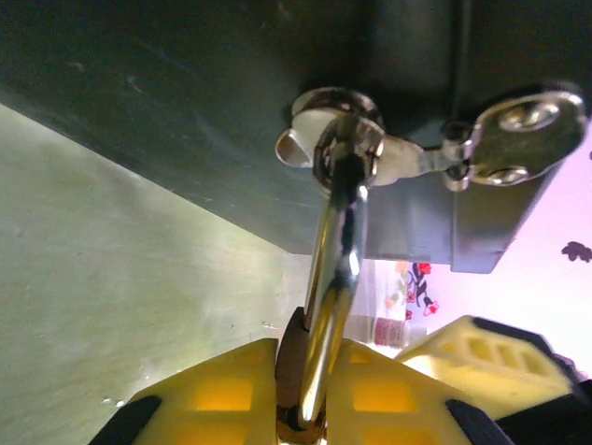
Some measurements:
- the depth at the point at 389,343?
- 345 millimeters
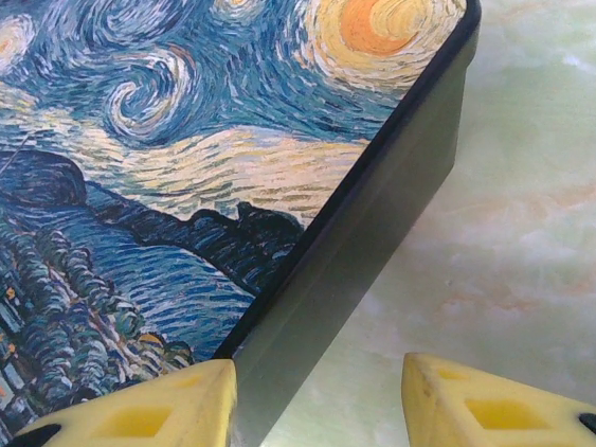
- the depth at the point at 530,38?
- 194 millimeters
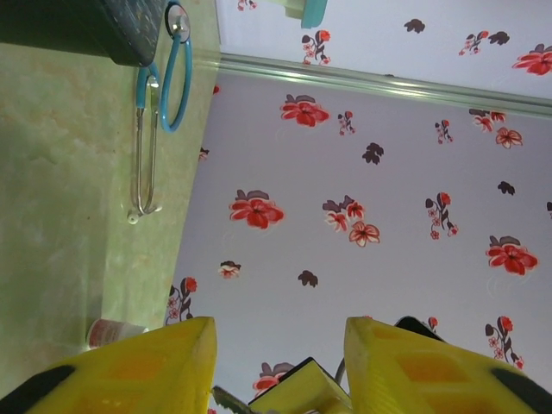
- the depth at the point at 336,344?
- 677 millimeters
